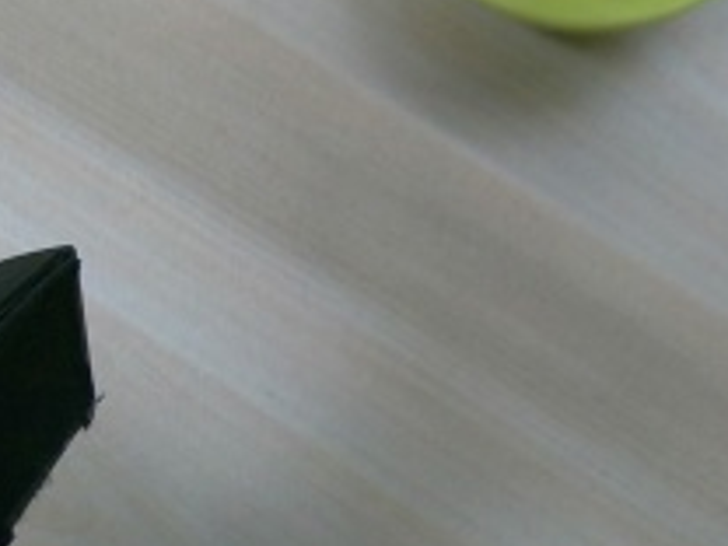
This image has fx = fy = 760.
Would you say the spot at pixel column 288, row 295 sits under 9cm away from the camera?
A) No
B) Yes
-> A
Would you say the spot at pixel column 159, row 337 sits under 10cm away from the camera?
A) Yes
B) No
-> B
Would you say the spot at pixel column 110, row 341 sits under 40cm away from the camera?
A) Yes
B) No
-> A
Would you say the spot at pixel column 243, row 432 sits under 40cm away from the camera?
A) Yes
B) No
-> A
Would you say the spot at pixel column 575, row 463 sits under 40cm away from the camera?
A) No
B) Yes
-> B
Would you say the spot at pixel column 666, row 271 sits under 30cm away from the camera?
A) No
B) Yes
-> B
